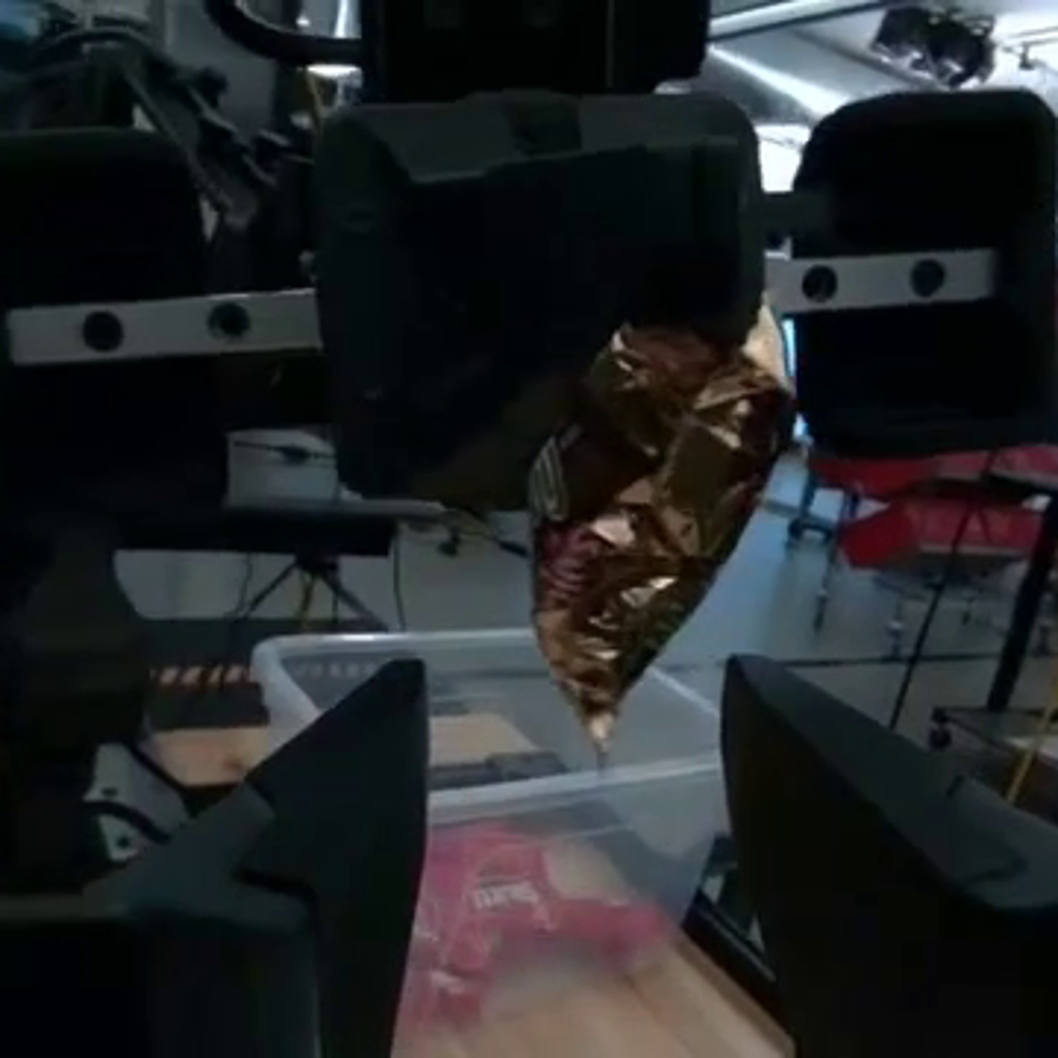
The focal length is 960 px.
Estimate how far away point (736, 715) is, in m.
0.098
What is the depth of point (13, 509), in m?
0.154
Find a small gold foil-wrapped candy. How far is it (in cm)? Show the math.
Position in the image: (648, 480)
Edge pixels: (547, 447), (728, 556)
Span in the image = √((728 − 547)² + (556 − 447)²) = 211 px
Actual span ≈ 2.2 cm
Depth = focal length × actual span ÷ span in the image = 960 × 2.2 ÷ 211 = 10.0 cm
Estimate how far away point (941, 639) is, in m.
3.811
